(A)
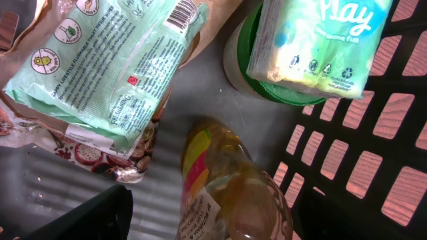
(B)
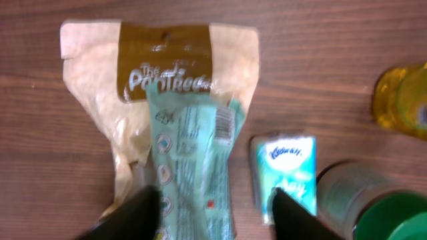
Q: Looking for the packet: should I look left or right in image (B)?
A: Right
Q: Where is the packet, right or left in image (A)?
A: Right
